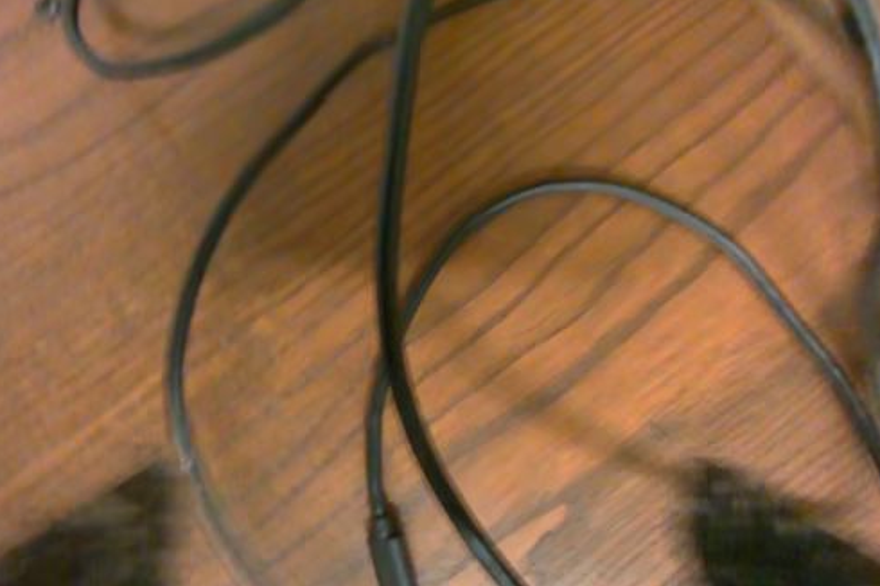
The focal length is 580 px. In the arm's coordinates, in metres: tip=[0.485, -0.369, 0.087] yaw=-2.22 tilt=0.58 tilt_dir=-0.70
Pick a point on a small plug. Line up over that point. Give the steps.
Small plug: at (387, 534)
Where the gripper would land: (406, 458)
Offset right in the image ≈ -0.006 m
Offset up in the image ≈ -0.022 m
Image right, in the arm's axes = (cos(yaw), sin(yaw)) = (cos(-2.22), sin(-2.22)) = (-0.605, -0.797)
Image up, in the arm's axes = (-sin(yaw), cos(yaw)) = (0.797, -0.605)
Move = offset right × image right + offset up × image up = -0.006 × (-0.605, -0.797) + (-0.022) × (0.797, -0.605) = (-0.014, 0.018) m
Target = tip + move = (0.485, -0.369) + (-0.014, 0.018) = (0.471, -0.351) m
Length of the move = √((-0.014)² + 0.018²) = 0.023 m
Lined up before moving (within 0.02 m)? 0.023 ≥ 0.02, so no
